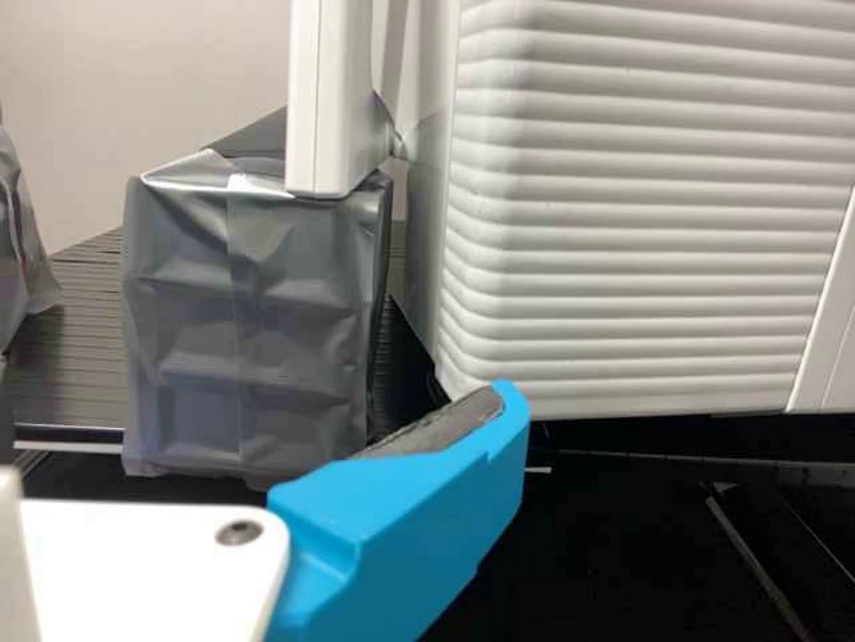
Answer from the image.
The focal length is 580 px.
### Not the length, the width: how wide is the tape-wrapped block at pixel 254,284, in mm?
Close to 88 millimeters.

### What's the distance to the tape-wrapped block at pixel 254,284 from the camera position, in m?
It's 0.201 meters away.

